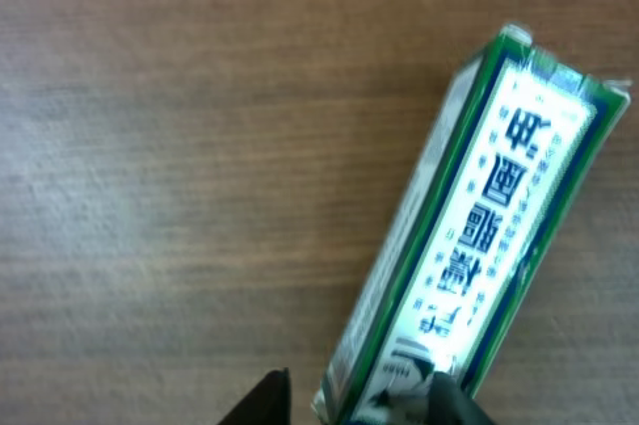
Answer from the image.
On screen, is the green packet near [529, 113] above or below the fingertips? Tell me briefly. In the image, the green packet near [529, 113] is above the fingertips.
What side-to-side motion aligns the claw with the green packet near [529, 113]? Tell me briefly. 3.6 cm to the right, more or less.
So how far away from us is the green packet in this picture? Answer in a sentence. It's roughly 8.8 cm from the lens.
